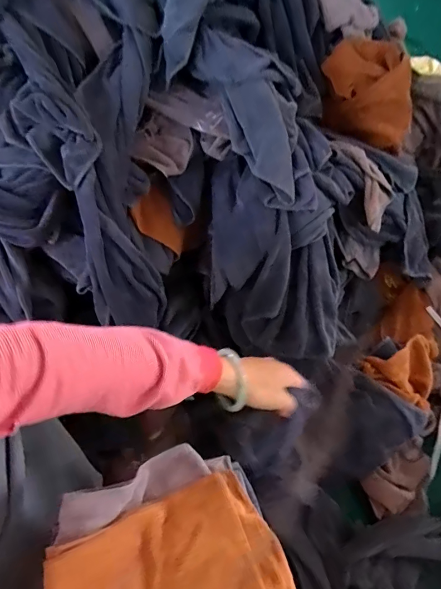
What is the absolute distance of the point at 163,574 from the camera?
316mm

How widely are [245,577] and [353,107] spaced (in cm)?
65.8

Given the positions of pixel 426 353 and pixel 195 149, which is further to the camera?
pixel 426 353

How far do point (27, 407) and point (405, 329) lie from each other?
589 mm

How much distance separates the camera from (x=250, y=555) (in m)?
0.331

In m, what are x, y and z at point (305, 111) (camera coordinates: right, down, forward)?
(0.142, -0.303, 0.660)

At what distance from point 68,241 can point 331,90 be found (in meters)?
0.487

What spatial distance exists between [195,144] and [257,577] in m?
0.506

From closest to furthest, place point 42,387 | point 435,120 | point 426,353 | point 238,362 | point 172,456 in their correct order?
point 42,387 < point 172,456 < point 238,362 < point 426,353 < point 435,120

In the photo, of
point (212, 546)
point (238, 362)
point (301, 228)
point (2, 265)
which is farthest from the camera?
point (301, 228)

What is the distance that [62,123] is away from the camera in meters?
0.457

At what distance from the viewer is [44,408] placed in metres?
0.304

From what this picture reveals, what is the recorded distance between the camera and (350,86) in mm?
663

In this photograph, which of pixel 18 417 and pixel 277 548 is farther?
pixel 277 548

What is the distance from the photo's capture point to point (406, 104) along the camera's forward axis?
635mm

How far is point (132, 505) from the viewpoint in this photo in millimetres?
341

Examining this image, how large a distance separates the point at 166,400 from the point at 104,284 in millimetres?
205

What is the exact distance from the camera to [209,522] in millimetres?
338

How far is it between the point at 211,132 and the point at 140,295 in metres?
0.249

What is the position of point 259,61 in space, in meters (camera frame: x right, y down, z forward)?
(0.052, -0.314, 0.537)

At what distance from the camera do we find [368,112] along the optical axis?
65.3 centimetres

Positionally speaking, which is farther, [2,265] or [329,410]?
[329,410]

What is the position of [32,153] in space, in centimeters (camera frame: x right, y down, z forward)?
(-22.2, -16.6, 46.9)
